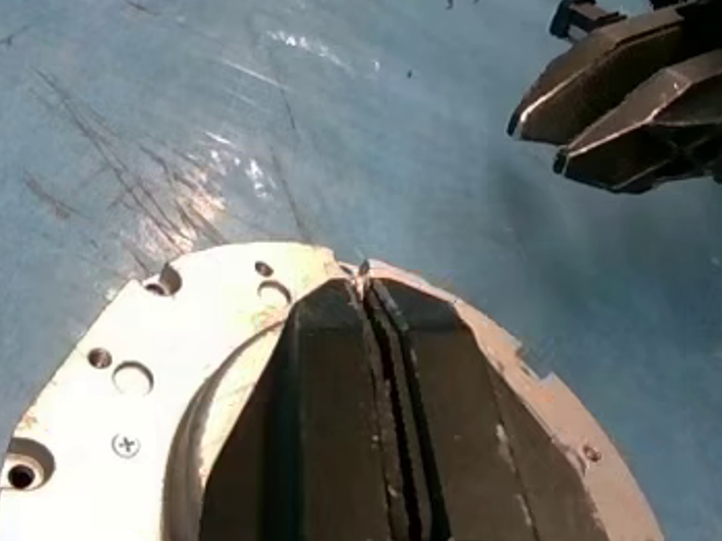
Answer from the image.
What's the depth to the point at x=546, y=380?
Around 13.7 cm
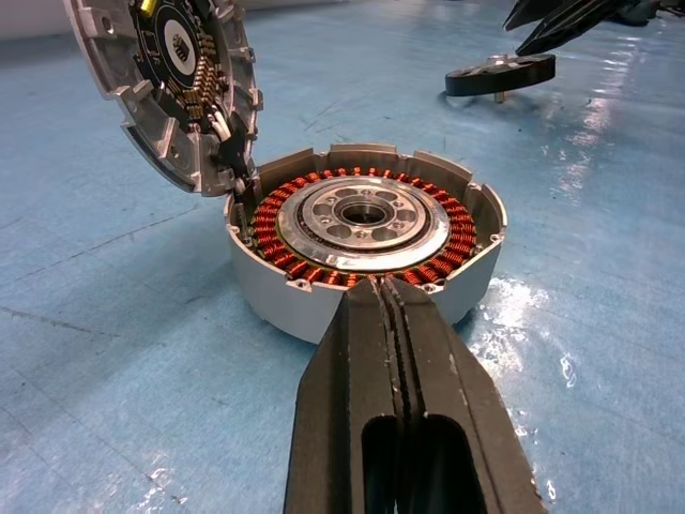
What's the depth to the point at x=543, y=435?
Around 11.4 cm
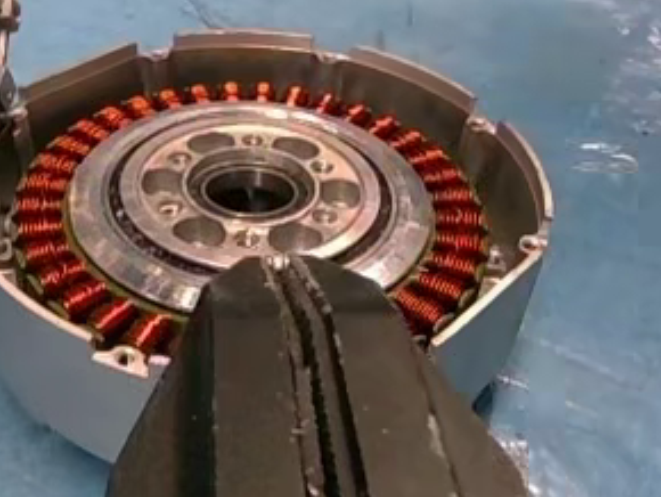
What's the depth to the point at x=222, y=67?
Around 18.3 cm
